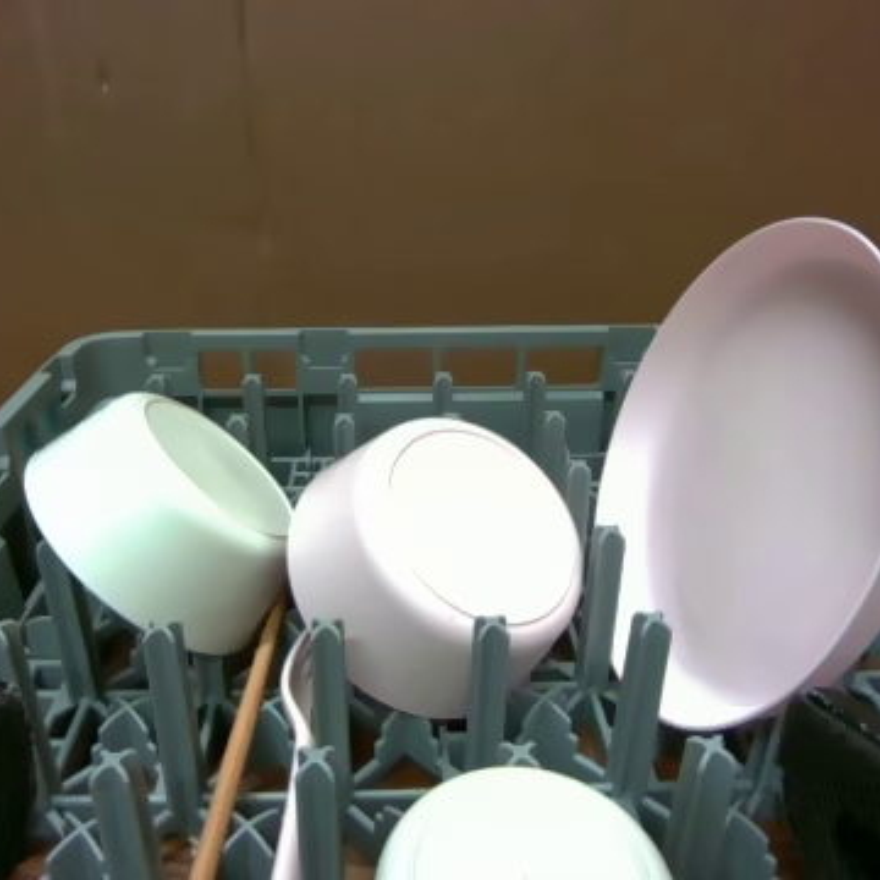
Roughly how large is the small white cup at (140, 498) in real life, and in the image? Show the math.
Physical size ≈ 10.4 cm
Edges: (62, 436), (270, 602)
Size in pixels = sqrt((270 - 62)^2 + (602 - 436)^2) = 266 px
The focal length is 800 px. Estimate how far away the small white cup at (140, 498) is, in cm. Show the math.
Distance from the camera = focal length * physical size / size in pixels = 800 * 10.4 / 266 = 31.3 cm
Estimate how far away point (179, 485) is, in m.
0.290
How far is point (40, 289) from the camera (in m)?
0.613
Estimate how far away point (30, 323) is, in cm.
62.6
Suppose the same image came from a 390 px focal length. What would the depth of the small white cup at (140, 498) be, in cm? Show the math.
Distance from the camera = focal length * physical size / size in pixels = 390 * 10.4 / 266 = 15.2 cm
